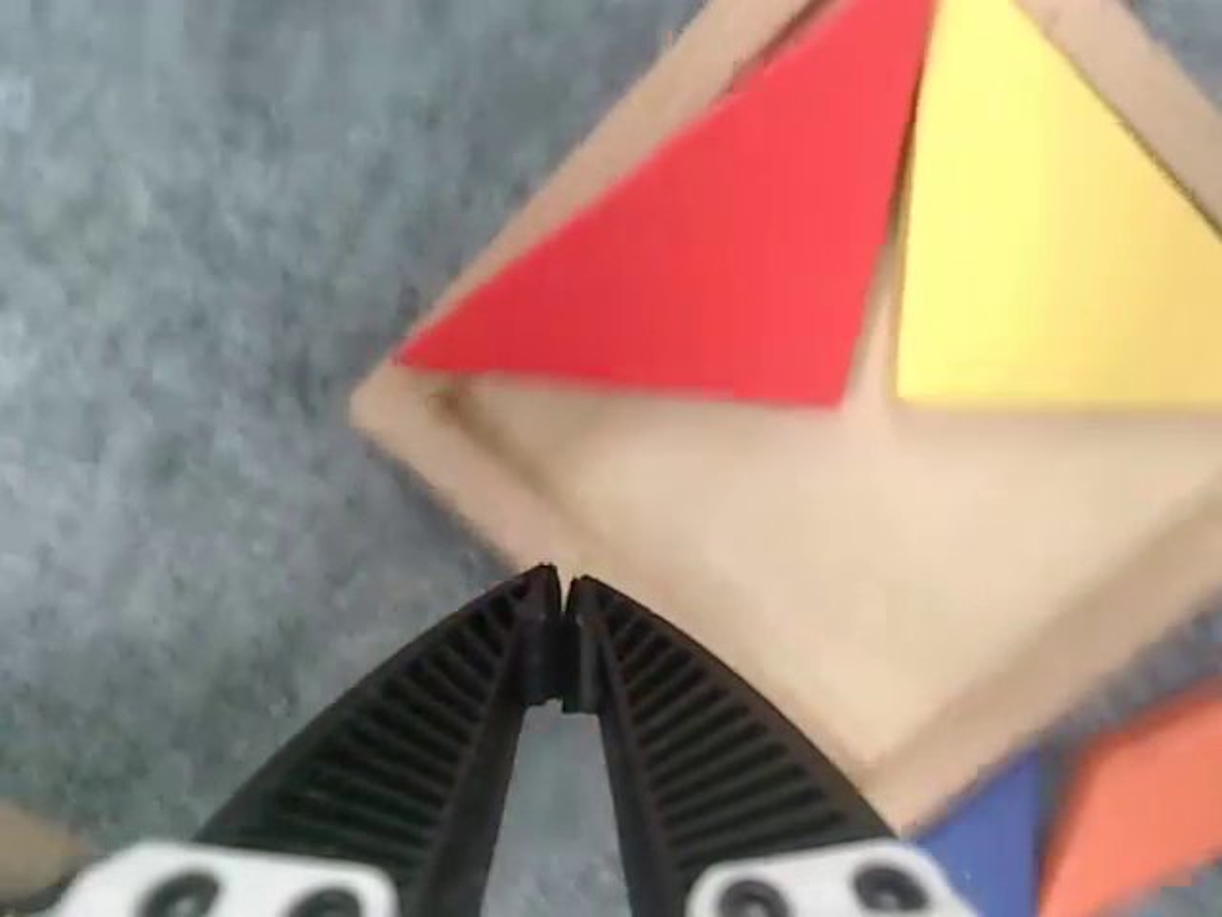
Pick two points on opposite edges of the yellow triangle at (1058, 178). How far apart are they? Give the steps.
Actual span ≈ 5.1 cm
Edges: (1058, 50), (1058, 407)
Span in pixels = 407 − 50 = 357 px
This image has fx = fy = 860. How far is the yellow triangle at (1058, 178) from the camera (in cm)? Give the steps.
Distance from the camera = focal length × actual span ÷ span in pixels = 860 × 5.1 ÷ 357 = 12.3 cm
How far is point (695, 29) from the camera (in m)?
0.125
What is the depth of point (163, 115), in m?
0.137
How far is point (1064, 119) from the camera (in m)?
0.123
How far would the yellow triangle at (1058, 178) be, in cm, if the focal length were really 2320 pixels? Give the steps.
Distance from the camera = focal length × actual span ÷ span in pixels = 2320 × 5.1 ÷ 357 = 33.1 cm
